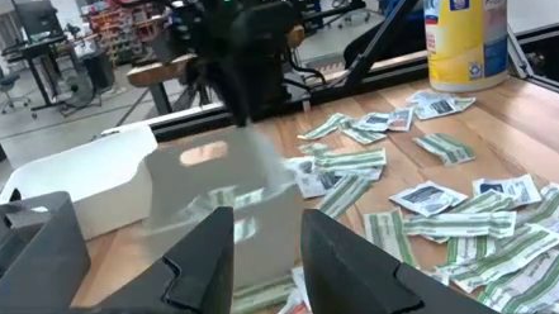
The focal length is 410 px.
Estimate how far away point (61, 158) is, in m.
0.56
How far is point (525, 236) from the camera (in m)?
0.33
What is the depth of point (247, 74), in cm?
43.7
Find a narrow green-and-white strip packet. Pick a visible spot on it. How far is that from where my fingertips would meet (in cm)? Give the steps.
Where the fingertips would meet: at (274, 235), depth: about 11.0 cm
Narrow green-and-white strip packet: at (525, 291), depth: about 27.9 cm
Forward = object depth - fingertip depth = 27.9 - 11.0 = 16.9 cm
Right of the fingertips: about 18.8 cm
Down from the fingertips: about 6.9 cm
Straight-line distance = sqrt(forward^2 + right^2 + down^2) = sqrt(16.9^2 + 18.8^2 + 6.9^2) = 26.2 cm
